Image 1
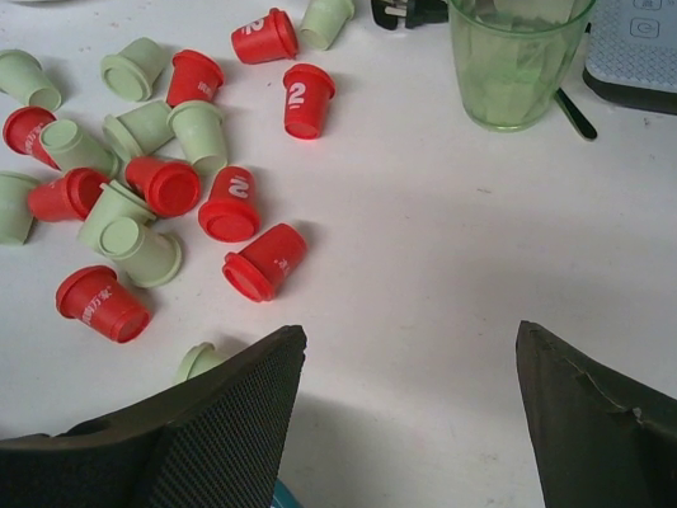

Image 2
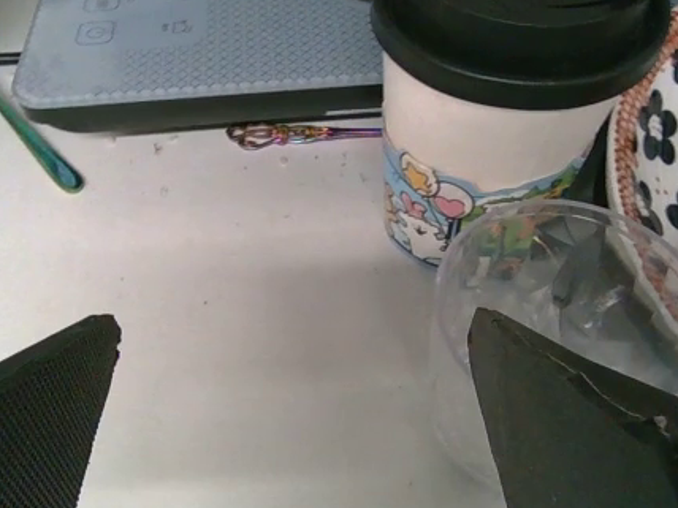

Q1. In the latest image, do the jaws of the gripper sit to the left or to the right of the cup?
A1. Left

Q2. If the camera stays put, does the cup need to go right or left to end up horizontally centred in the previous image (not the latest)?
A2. Right

